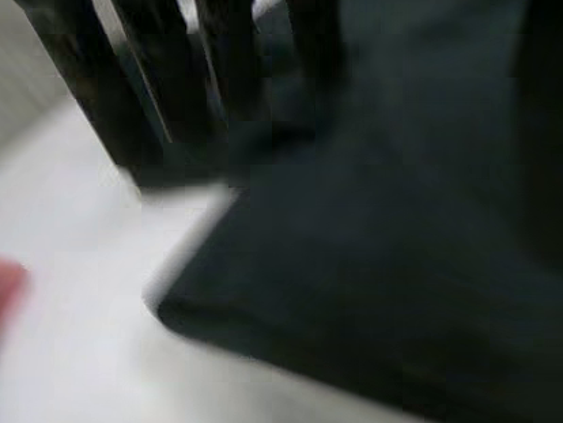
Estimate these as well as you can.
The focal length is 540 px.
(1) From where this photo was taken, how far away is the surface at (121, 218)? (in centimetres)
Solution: 43.8 cm
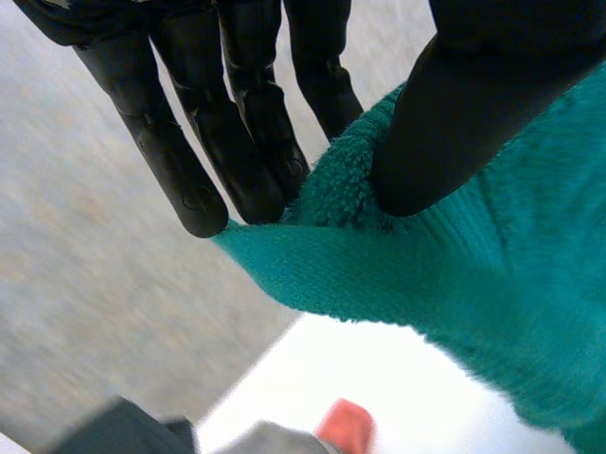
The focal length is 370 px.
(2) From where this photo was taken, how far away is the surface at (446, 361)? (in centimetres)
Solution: 41.9 cm
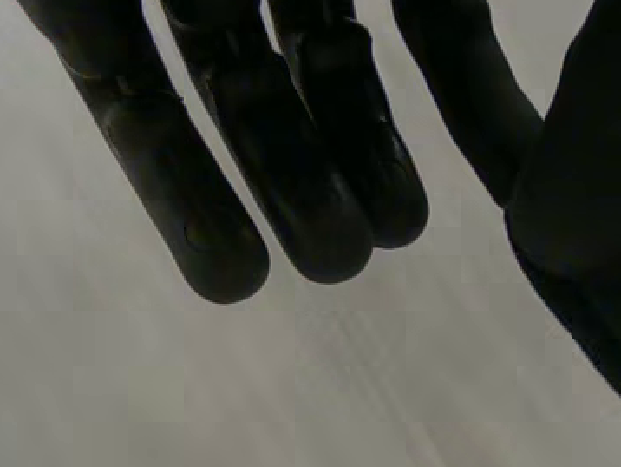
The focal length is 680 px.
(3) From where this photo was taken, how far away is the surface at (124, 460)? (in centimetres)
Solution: 49.7 cm
